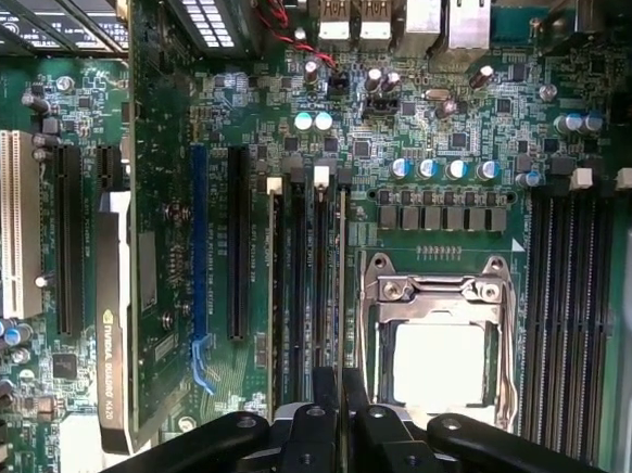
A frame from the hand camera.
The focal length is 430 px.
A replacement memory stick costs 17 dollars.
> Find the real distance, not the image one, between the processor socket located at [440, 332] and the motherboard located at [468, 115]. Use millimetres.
Roughly 104 millimetres in a straight line.
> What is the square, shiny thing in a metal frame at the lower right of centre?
It is a computer processor held in its socket.
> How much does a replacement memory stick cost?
17 dollars
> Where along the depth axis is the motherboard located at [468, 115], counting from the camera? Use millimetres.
The motherboard located at [468, 115] sits about 206 millimetres away.
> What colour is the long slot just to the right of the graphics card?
The long slot is blue.
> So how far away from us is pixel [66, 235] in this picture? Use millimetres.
194 millimetres.
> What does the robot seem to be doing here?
It seems to be handling or installing a memory stick on a computer motherboard.
